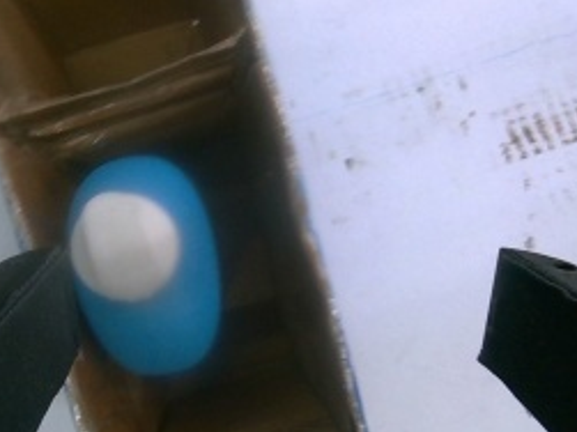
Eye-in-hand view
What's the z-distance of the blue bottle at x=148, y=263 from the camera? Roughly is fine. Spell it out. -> Six inches
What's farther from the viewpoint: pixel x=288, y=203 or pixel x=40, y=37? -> Pixel x=40, y=37
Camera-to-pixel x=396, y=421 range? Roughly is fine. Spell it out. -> Fourteen inches
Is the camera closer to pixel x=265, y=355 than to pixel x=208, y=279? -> No
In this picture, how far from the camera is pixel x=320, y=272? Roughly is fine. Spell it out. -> Seven inches
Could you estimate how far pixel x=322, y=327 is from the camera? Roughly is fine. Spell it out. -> Eight inches
